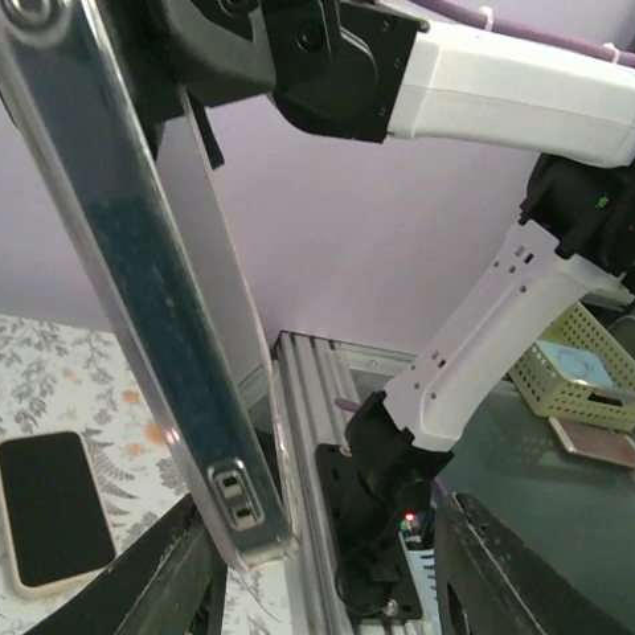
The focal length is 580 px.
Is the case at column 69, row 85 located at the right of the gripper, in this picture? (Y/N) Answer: N.
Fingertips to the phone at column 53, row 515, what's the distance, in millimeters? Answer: 446mm.
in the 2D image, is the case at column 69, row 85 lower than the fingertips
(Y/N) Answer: N.
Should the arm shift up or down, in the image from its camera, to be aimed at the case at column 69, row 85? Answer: Up.
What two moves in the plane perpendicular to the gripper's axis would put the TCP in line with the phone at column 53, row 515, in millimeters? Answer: Left by 224mm, then down by 270mm.
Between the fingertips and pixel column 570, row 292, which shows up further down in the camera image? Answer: The fingertips.
